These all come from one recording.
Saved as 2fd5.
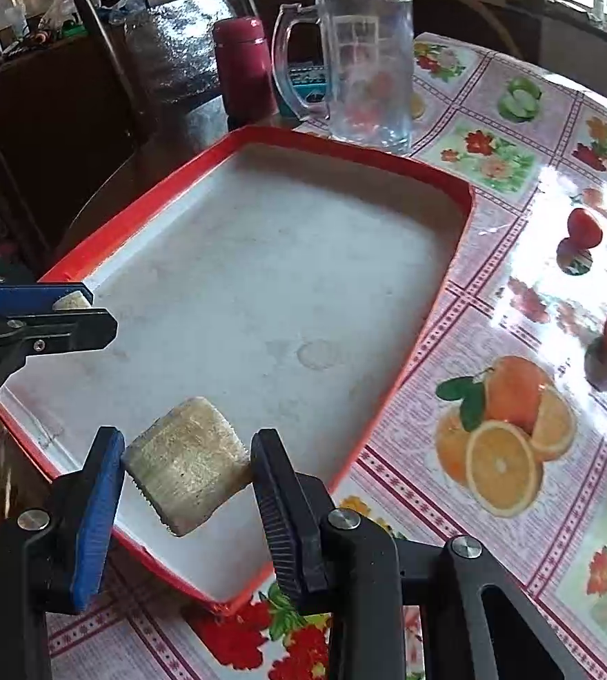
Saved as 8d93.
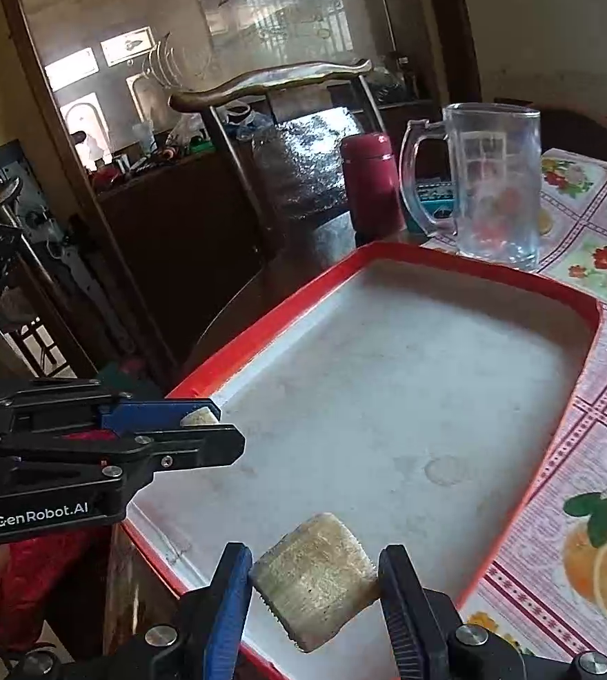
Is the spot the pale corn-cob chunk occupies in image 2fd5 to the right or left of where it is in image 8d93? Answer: left
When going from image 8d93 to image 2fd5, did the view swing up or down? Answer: down
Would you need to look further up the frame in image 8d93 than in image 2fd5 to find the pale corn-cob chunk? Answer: no
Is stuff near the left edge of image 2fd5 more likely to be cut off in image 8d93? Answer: no
